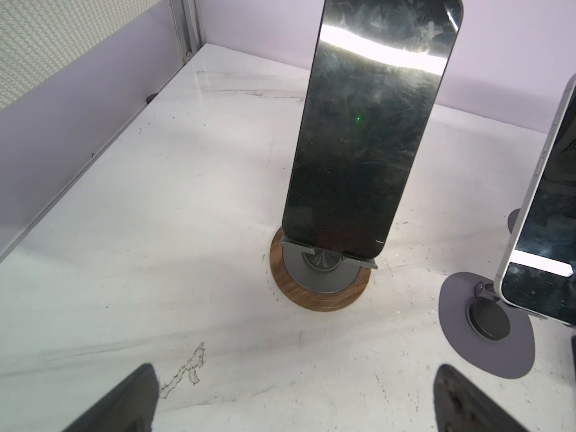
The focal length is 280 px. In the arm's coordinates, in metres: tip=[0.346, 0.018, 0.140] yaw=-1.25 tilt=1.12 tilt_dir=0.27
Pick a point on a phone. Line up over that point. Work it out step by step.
Phone: at (388, 31)
Where the gripper would land: (277, 416)
Gap right in the picture ≈ 0.046 m
Gap up in the picture ≈ 0.147 m
Picture right, in the arm's axes = (cos(yaw), sin(yaw)) = (cos(-1.25), sin(-1.25)) = (0.315, -0.949)
Picture up, in the arm's axes = (-sin(yaw), cos(yaw)) = (0.949, 0.315)
Move = gap right × picture right + gap up × picture up = 0.046 × (0.315, -0.949) + 0.147 × (0.949, 0.315) = (0.154, 0.003) m
Target = tip + move = (0.346, 0.018) + (0.154, 0.003) = (0.500, 0.021) m
Distance to move = √(0.154² + 0.003²) = 0.154 m
Lined up to begin with (within 0.02 m)? 0.154 ≥ 0.02, so no
